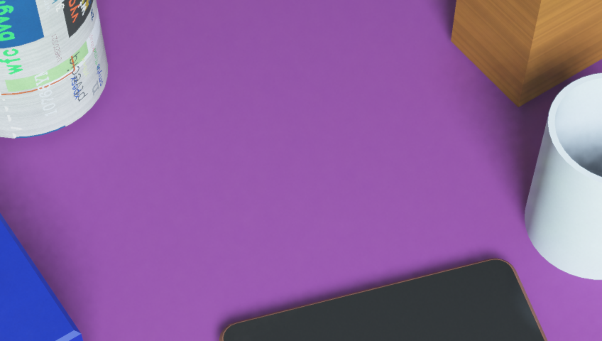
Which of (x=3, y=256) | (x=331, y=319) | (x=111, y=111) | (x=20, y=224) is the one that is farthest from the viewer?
(x=111, y=111)

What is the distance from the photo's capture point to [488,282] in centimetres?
61.6

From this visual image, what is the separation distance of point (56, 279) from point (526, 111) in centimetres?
26.1

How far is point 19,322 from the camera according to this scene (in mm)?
543

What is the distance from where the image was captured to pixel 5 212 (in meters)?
0.650

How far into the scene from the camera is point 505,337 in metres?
0.599

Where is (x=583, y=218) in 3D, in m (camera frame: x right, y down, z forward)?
(0.130, 0.022, 0.591)

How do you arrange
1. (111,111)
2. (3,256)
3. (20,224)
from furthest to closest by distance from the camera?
(111,111)
(20,224)
(3,256)

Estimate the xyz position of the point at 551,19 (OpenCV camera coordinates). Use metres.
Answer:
(0.124, -0.075, 0.641)

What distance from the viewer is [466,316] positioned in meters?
0.605

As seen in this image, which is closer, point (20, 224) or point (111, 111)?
point (20, 224)

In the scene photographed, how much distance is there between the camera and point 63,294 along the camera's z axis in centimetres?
62.2

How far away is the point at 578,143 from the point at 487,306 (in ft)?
0.323

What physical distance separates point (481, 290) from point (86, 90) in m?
0.228

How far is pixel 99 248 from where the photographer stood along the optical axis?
2.091 feet

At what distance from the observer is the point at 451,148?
674 millimetres

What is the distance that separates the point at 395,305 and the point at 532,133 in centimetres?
13.4

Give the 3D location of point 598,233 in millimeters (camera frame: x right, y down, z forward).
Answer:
(137, 29, 596)

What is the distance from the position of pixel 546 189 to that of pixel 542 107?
10.0cm

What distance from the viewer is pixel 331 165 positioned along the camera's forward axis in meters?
0.667

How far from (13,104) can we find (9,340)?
153 millimetres
